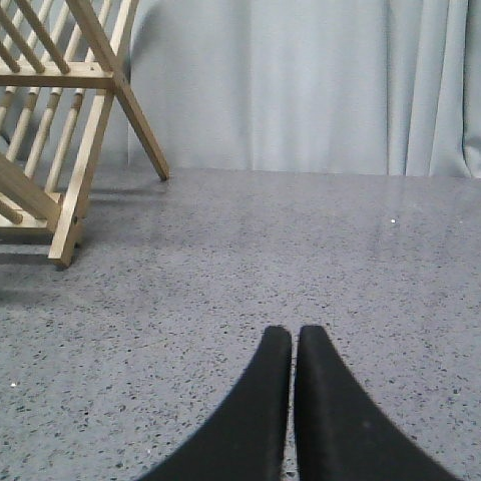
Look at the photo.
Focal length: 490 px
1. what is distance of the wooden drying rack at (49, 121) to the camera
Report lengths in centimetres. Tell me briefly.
The depth is 46 cm.
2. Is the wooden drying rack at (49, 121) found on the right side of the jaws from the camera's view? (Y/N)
N
